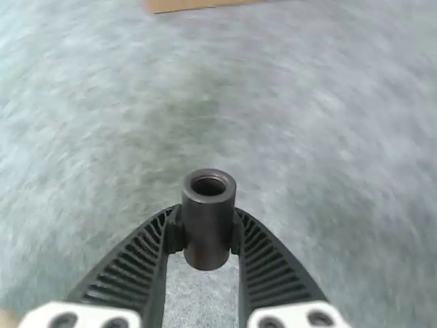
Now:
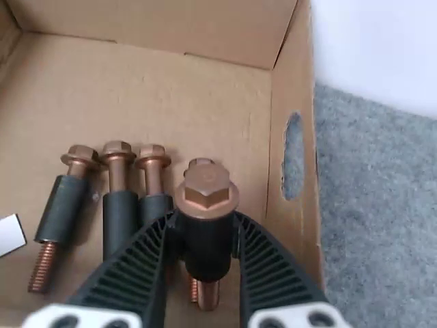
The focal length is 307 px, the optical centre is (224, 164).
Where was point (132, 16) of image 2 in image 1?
out of view
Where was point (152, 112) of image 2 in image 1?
out of view
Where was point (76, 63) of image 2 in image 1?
out of view
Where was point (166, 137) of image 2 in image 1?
out of view
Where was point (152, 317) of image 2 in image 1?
on the gripper
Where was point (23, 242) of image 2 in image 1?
out of view
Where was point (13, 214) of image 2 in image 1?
out of view
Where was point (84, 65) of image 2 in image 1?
out of view
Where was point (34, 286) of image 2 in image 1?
out of view
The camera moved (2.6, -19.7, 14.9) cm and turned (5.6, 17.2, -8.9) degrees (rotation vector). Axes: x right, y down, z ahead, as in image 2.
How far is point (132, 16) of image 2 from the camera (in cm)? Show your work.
Match in image 1: out of view, so can't triangulate
Depth ≈ 20.8 cm
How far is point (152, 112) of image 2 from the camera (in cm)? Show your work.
Match in image 1: out of view, so can't triangulate
Depth ≈ 20.5 cm
